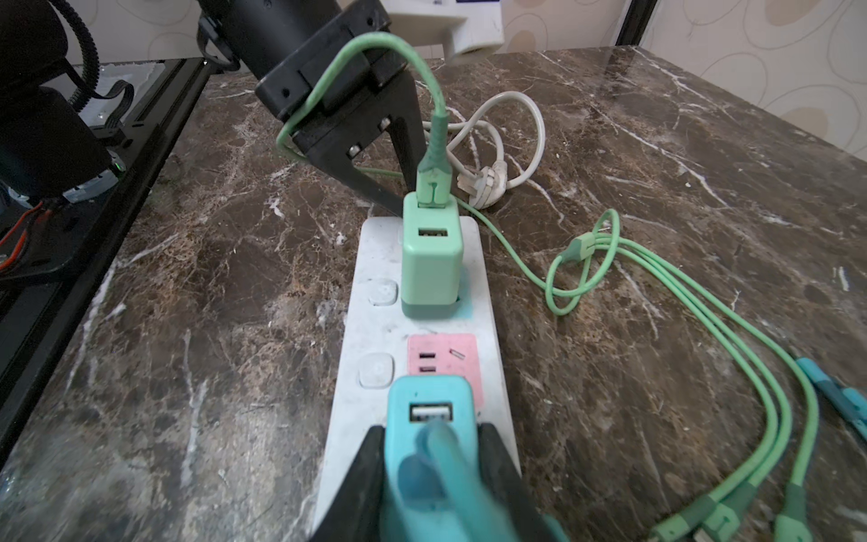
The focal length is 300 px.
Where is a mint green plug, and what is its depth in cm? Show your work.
Position in the image: (431, 224)
Endpoints: (430, 317), (434, 206)
Size in pixels = sqrt((434 - 430)**2 + (317 - 206)**2) = 111 px
Physical size ~ 5.0 cm
Distance = focal length * physical size / size in pixels = 300 * 5.0 / 111 = 13.5 cm
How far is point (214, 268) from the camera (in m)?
0.215
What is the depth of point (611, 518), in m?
0.133
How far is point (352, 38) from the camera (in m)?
0.127
